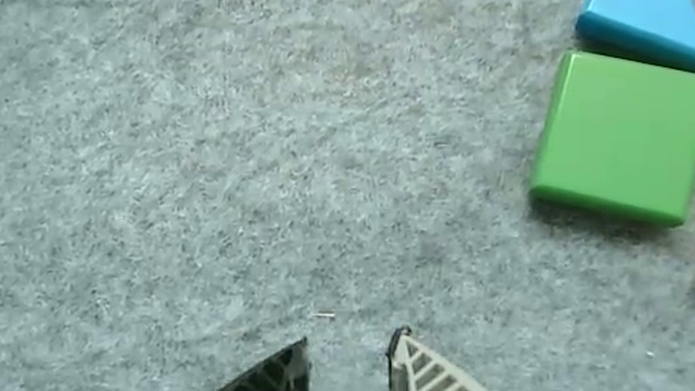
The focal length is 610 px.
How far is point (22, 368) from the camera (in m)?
0.169
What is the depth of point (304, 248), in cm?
15.9
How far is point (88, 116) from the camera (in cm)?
17.3
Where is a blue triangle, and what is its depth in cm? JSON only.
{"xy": [638, 10], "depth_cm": 14.3}
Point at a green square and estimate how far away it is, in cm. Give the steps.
Position in the image: (624, 140)
Edges: (607, 212), (640, 64)
Span in pixels = sqrt((640 - 607)^2 + (212 - 64)^2) = 152 px
Actual span ≈ 3.5 cm
Depth = focal length * actual span / span in pixels = 610 * 3.5 / 152 = 14.0 cm
